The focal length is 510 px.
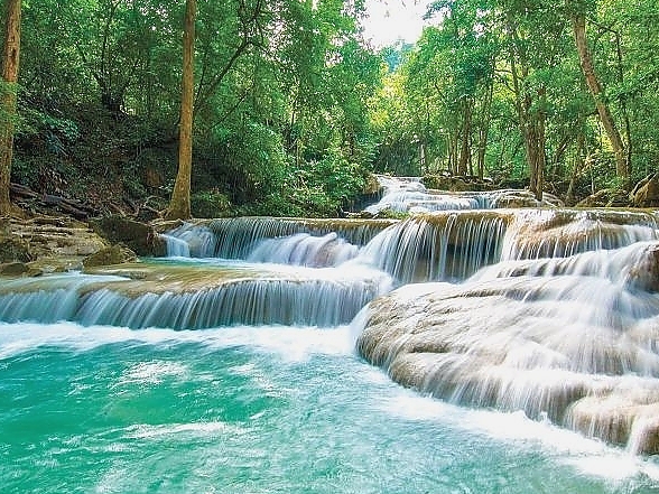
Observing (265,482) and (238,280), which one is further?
(238,280)

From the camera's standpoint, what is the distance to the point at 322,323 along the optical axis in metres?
6.88

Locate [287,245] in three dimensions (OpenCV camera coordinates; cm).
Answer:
(-92, -2, 1116)

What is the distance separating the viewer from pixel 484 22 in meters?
17.1

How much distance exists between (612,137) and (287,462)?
578 inches

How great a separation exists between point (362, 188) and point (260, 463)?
19.4m

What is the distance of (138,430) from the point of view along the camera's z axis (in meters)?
3.40

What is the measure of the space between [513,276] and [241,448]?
15.3 feet

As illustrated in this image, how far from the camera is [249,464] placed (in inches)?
116

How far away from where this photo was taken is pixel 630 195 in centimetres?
1266

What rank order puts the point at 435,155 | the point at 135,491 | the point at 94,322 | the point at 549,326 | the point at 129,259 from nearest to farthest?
the point at 135,491 < the point at 549,326 < the point at 94,322 < the point at 129,259 < the point at 435,155

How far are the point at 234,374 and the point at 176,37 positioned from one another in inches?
530

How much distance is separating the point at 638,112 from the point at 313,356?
13.3 meters

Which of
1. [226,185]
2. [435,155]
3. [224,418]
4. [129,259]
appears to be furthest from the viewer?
[435,155]

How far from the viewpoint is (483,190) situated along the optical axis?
21.3 meters

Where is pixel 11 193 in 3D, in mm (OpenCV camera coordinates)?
(-7587, -1283, 11983)

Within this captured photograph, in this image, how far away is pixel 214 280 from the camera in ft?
23.7

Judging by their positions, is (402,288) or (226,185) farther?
(226,185)

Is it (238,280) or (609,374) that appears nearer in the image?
(609,374)

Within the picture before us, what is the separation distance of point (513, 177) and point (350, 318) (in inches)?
825

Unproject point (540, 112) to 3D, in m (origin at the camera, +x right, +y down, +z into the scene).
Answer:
(6.70, -4.27, 16.39)

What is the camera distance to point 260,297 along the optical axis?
6.88 m

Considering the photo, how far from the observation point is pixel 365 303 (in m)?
7.23
